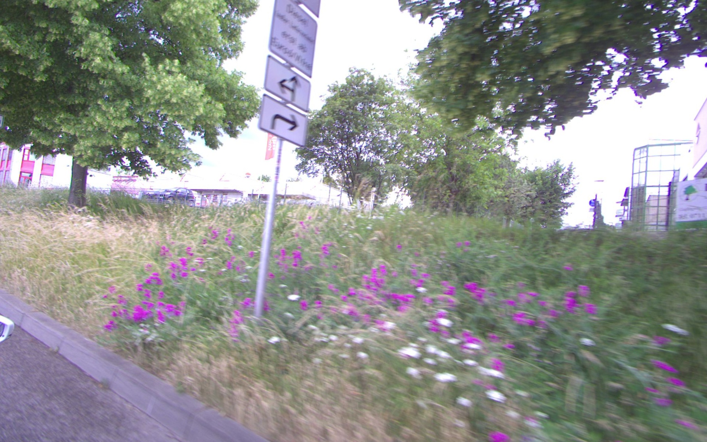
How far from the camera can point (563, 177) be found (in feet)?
143

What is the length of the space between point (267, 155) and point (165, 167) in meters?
21.0

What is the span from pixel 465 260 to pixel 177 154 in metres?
7.02

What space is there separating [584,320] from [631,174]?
48.7m

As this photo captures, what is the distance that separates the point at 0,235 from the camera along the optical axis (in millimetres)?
5908

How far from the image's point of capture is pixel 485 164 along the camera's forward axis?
17.0m

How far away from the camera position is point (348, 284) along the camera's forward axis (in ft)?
15.4

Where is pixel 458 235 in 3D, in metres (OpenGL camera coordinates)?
(1.76, -0.07, -6.17)

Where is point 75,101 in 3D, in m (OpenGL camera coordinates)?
(-6.87, 3.07, -8.93)

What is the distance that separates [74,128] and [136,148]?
4.54 ft

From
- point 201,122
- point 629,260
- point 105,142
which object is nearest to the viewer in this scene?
point 629,260

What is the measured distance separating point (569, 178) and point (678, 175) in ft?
34.0

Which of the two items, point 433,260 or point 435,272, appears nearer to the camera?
point 435,272

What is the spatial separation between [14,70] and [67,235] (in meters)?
6.16

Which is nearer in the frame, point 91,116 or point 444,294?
point 444,294

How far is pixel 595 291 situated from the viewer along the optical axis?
4450mm

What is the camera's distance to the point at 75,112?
10.6 m

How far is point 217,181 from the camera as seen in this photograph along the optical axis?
5634 cm

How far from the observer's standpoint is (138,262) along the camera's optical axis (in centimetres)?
444

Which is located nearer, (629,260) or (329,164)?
(629,260)

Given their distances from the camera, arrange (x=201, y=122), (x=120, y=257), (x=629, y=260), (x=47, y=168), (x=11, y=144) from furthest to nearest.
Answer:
(x=47, y=168), (x=11, y=144), (x=201, y=122), (x=629, y=260), (x=120, y=257)

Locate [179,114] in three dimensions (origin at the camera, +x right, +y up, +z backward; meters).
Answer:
(-3.94, 2.51, -8.15)

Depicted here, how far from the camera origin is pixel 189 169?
8.63 metres
